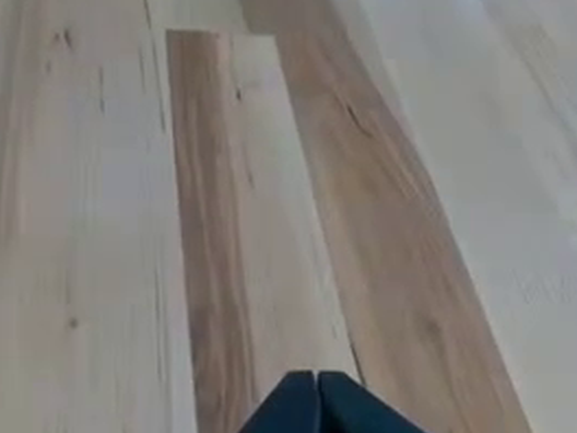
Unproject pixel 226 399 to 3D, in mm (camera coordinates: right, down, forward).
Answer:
(-16, 46, 177)

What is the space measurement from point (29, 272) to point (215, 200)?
0.062 metres

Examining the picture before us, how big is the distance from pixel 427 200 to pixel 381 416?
0.537ft

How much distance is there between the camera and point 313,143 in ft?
0.835

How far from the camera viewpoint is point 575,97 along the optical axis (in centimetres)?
30.8

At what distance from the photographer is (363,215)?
0.764 ft

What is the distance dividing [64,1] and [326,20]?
11.0cm

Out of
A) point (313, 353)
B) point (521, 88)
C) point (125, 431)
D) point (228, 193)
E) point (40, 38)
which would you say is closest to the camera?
point (125, 431)

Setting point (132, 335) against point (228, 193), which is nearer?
point (132, 335)

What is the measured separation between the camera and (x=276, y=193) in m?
0.233

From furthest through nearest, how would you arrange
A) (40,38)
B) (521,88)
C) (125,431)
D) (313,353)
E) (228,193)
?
(521,88) > (40,38) > (228,193) > (313,353) > (125,431)

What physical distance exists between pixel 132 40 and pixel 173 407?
0.525 ft

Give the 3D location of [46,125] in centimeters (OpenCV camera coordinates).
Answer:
(-8.1, -3.0, 23.5)

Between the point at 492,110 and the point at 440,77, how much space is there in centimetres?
2.6

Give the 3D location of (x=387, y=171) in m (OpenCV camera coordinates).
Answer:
(0.034, -0.015, 0.251)

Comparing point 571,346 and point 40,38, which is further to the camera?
point 40,38

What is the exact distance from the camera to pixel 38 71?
0.255m

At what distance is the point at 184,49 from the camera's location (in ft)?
0.918

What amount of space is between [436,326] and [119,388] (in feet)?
0.301

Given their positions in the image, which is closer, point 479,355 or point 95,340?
point 95,340

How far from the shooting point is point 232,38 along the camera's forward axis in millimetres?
292

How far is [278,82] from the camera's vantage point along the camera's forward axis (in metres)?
0.276

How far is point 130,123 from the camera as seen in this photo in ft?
0.801
